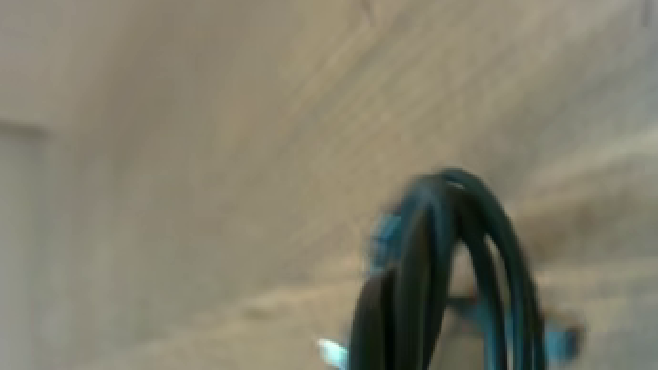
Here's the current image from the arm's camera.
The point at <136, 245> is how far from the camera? 557 mm
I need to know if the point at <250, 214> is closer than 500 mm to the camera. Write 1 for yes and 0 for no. 1
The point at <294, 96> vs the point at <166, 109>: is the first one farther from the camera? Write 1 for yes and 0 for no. 0
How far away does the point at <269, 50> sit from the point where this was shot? 369 mm
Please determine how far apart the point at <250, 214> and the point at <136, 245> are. 224 mm
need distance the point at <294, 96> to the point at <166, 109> 207 mm
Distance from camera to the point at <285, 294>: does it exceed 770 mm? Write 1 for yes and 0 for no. 0
